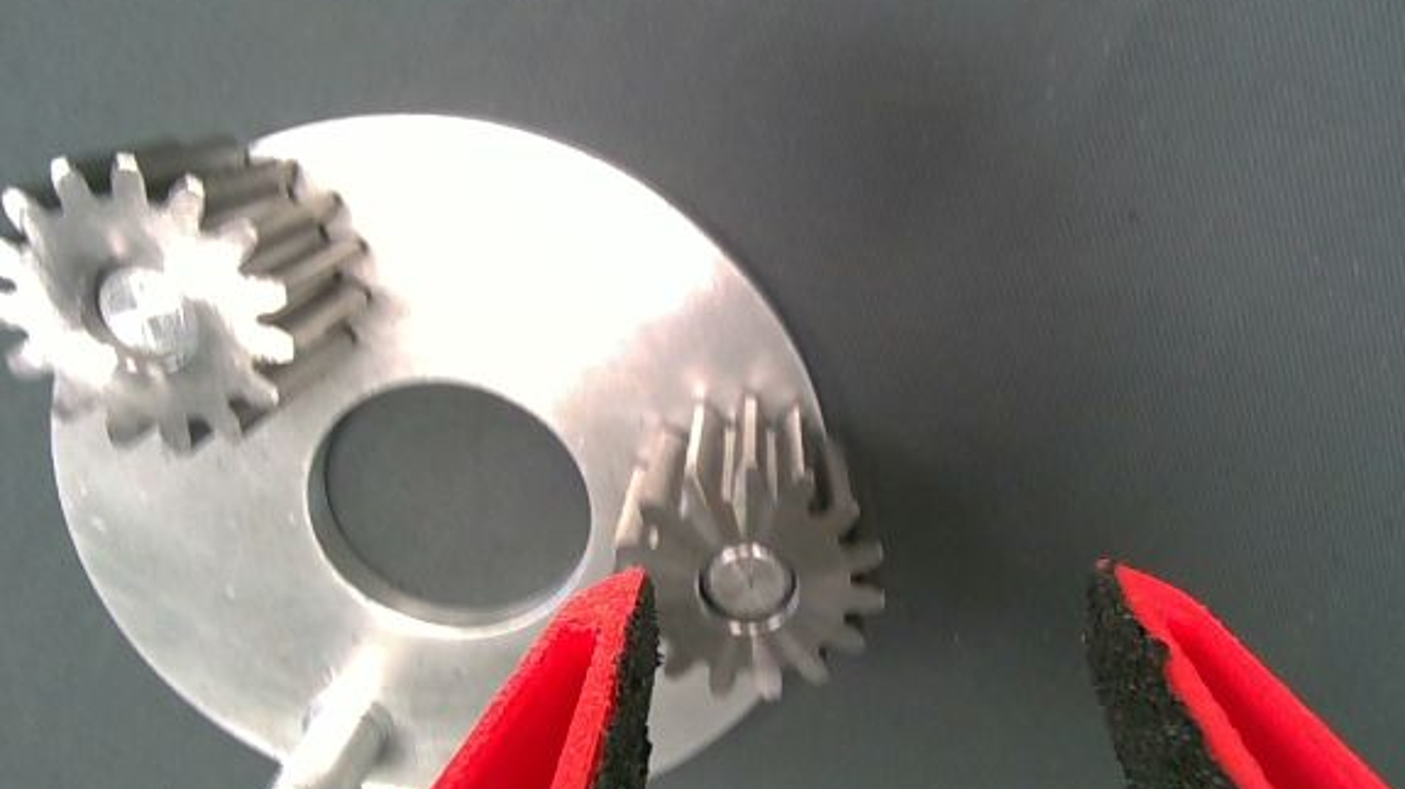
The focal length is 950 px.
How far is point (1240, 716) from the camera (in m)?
0.074
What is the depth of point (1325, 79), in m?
0.151
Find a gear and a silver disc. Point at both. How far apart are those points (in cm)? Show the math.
Gear: at (741, 511), depth ≈ 13.6 cm
Silver disc: at (533, 274), depth ≈ 15.0 cm
Difference across the image ≈ 4.9 cm
Depth difference = 15.0 - 13.6 = 1.4 cm
Distance = sqrt(difference across the image^2 + depth difference^2) = sqrt(4.9^2 + 1.4^2) = 5.1 cm
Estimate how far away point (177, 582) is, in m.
0.165
